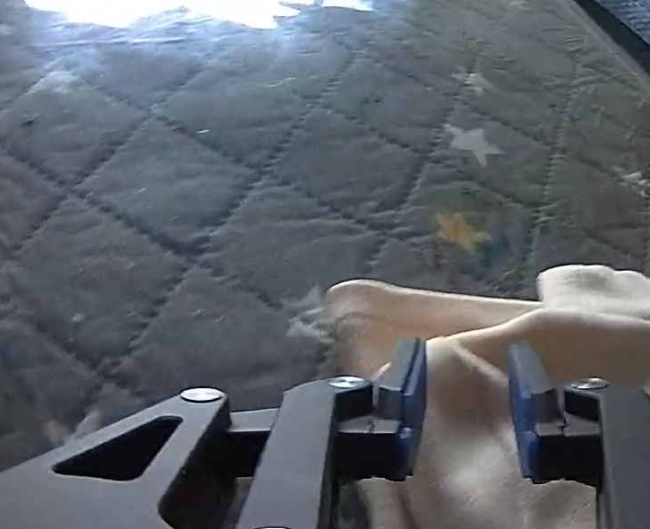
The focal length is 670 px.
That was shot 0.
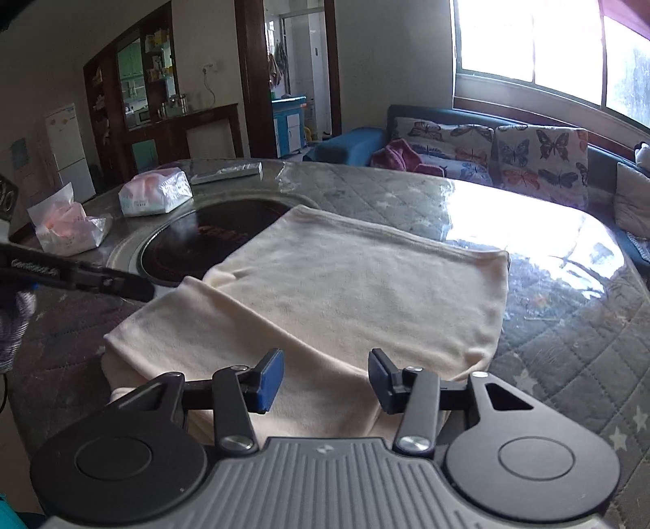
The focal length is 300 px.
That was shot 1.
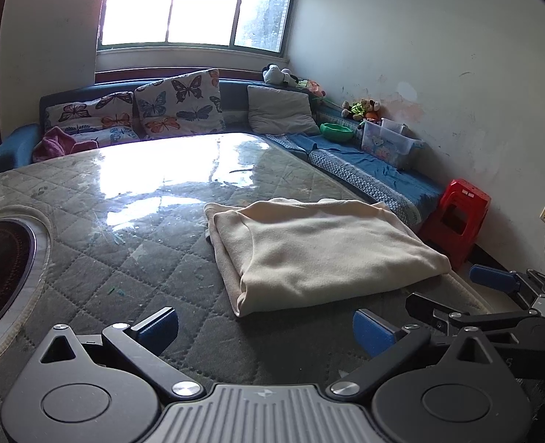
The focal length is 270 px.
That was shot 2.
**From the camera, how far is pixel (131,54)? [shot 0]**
11.4 inches

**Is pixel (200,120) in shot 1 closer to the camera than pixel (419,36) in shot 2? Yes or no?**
no

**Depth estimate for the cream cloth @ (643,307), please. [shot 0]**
7.6 inches

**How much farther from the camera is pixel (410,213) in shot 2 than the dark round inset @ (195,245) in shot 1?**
35.6 inches

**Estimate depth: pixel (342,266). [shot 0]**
9.3 inches

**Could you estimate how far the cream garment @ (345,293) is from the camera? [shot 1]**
10.4 inches

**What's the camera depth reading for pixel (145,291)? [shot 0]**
8.4 inches

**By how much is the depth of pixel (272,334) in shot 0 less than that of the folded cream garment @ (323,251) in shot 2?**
1.6 inches

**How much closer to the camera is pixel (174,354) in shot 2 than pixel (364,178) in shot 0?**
4.1 inches

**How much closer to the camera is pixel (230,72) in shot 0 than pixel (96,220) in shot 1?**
3.6 inches

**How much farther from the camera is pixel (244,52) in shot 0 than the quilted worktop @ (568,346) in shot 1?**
4.4 inches

